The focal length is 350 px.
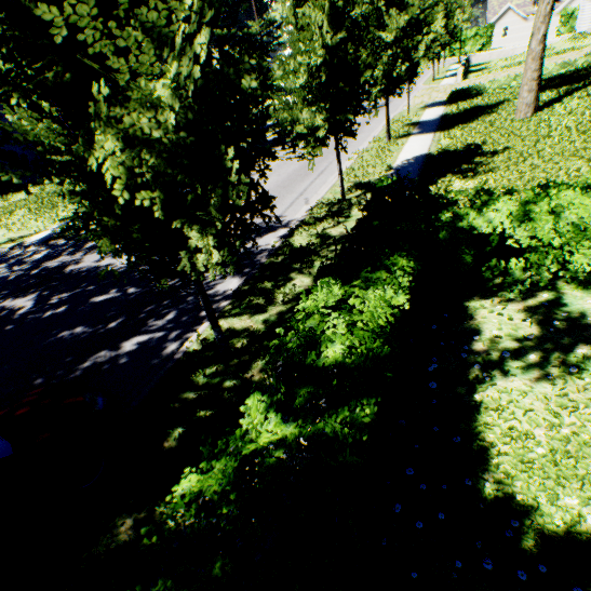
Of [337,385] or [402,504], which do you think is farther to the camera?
[402,504]

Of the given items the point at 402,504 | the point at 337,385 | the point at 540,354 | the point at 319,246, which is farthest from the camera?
the point at 319,246

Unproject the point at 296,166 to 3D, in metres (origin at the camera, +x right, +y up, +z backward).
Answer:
(0.09, 6.28, -17.29)

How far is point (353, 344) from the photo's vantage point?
3.71 meters

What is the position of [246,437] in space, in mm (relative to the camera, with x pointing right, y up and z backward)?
(-401, -1185, -2851)

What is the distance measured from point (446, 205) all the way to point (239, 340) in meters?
4.40

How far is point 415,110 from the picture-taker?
924 inches

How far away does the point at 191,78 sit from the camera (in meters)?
2.72

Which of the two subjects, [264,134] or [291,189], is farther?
[291,189]

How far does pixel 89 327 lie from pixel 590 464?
9.27m

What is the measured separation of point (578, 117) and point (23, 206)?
2620 cm

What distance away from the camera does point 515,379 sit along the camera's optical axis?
4.41m

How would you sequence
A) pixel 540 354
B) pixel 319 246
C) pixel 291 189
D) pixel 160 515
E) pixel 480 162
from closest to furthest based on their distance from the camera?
1. pixel 160 515
2. pixel 540 354
3. pixel 319 246
4. pixel 480 162
5. pixel 291 189

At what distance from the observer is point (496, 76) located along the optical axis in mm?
28241

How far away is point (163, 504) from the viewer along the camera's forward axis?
412 centimetres

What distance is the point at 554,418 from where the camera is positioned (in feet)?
12.6

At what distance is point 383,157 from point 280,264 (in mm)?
9209

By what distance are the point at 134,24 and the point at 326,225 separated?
294 inches

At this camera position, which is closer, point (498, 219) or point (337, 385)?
point (337, 385)

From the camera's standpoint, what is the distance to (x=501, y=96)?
792 inches

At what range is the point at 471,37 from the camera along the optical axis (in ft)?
183

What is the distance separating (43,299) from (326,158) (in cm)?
1351

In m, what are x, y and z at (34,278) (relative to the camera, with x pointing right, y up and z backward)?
(-8.45, 0.54, -11.51)
